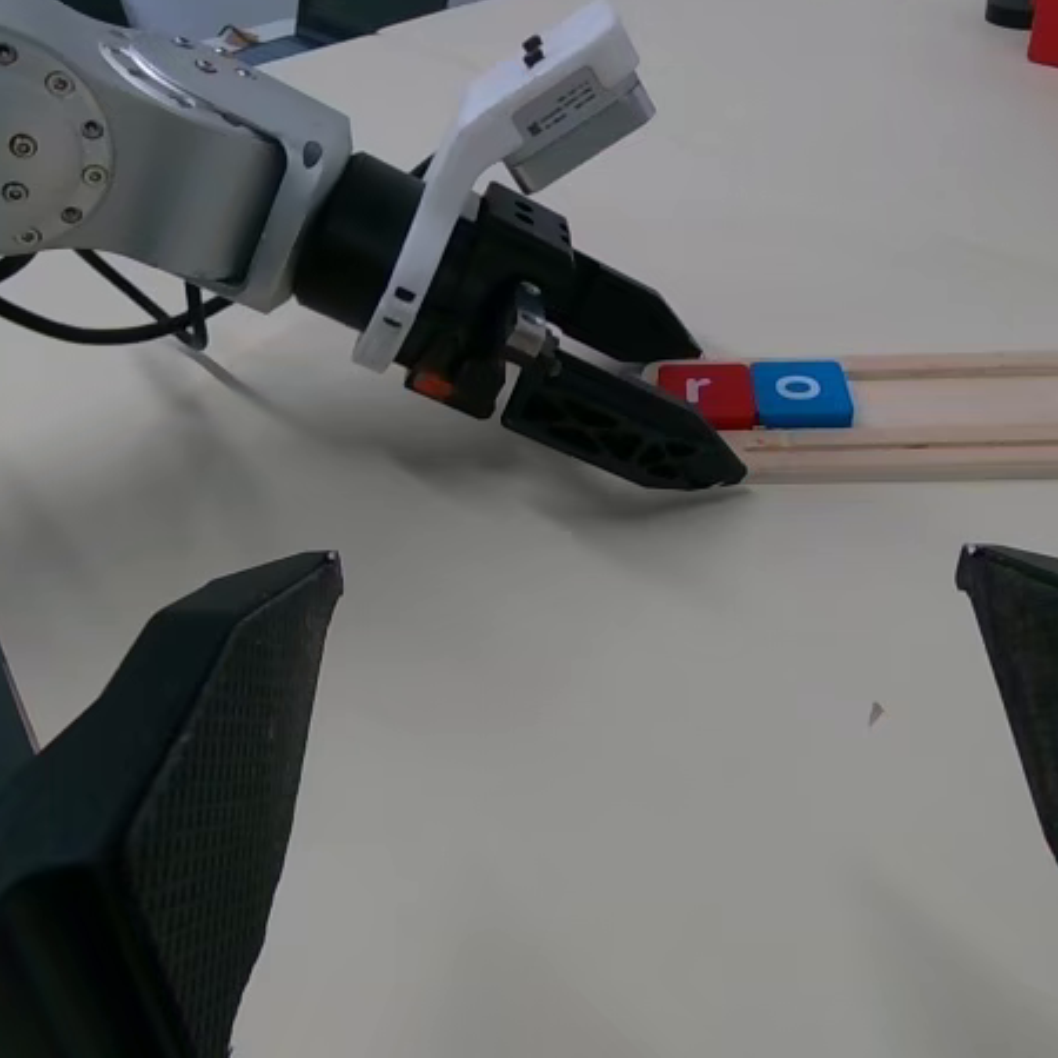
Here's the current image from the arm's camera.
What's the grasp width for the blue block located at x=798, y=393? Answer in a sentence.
Side to side, the width of the blue block located at x=798, y=393 is about 1.2 in.
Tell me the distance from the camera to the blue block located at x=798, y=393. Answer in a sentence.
From the lens, the blue block located at x=798, y=393 is about 12.0 in away.
